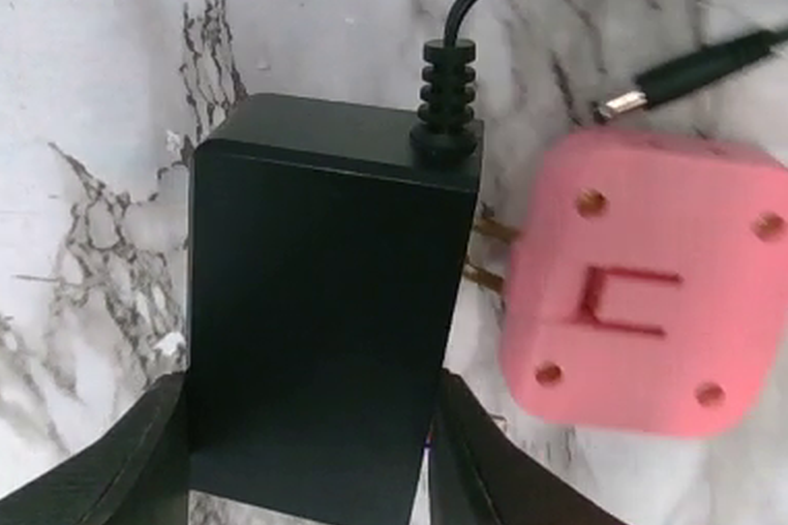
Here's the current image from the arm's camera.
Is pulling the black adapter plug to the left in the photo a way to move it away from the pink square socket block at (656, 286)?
yes

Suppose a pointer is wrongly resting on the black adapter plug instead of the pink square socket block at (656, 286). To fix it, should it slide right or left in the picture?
right

